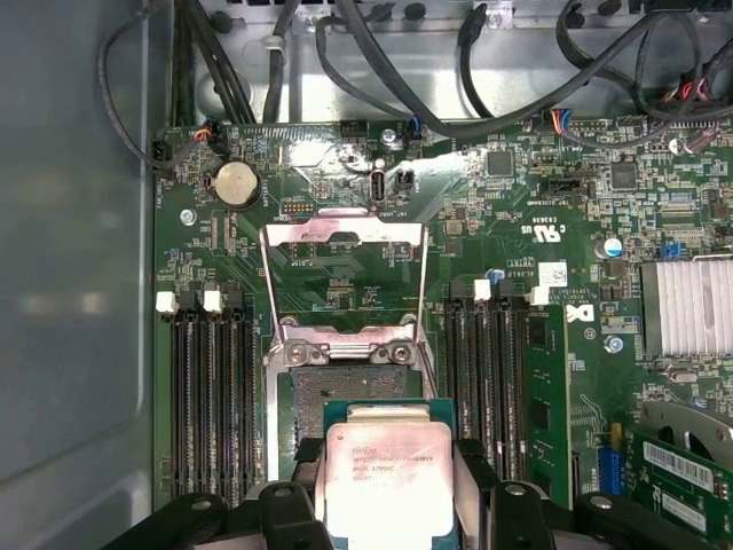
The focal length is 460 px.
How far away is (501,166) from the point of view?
212mm

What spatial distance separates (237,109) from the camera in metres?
0.225

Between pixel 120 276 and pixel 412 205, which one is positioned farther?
pixel 412 205

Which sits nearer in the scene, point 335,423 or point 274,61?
point 335,423

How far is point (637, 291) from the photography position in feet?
0.681

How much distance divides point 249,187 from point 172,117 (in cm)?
6.2

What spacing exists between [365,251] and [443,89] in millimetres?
94

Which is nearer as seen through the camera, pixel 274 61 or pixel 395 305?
pixel 395 305

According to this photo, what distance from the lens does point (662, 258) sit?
0.680 ft

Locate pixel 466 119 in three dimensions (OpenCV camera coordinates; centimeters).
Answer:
(4.9, -7.7, 21.7)

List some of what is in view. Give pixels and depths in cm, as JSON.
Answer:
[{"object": "cover", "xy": [367, 230], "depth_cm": 20.7}, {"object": "finned heatsink", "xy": [687, 303], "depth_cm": 19.5}, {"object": "cpu", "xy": [388, 474], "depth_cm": 15.1}]

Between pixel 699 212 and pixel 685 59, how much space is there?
77 millimetres

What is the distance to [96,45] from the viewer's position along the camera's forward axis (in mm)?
173

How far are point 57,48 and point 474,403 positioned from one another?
20.8 cm

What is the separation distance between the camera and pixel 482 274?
0.209m

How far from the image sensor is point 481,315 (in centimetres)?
20.3

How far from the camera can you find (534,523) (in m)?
0.093

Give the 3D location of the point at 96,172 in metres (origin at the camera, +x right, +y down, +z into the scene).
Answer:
(-0.102, -0.041, 0.171)
